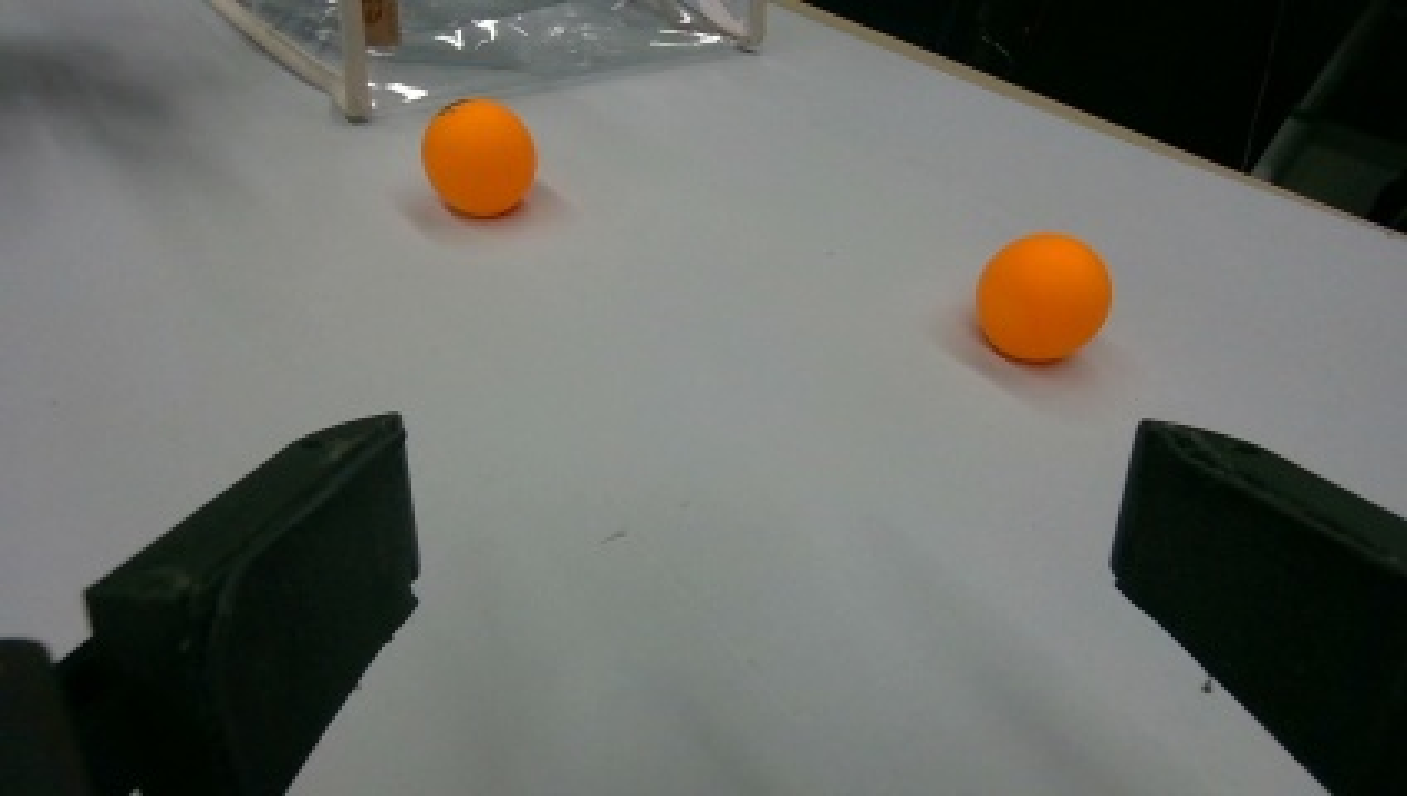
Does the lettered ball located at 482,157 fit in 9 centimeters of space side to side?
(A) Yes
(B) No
(A) Yes
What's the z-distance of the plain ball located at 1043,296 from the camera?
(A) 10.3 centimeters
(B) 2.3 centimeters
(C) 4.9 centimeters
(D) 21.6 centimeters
(D) 21.6 centimeters
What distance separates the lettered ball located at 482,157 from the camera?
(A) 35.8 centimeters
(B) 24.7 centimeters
(B) 24.7 centimeters
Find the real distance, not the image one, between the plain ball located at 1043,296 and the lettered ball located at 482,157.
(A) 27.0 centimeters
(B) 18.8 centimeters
(B) 18.8 centimeters
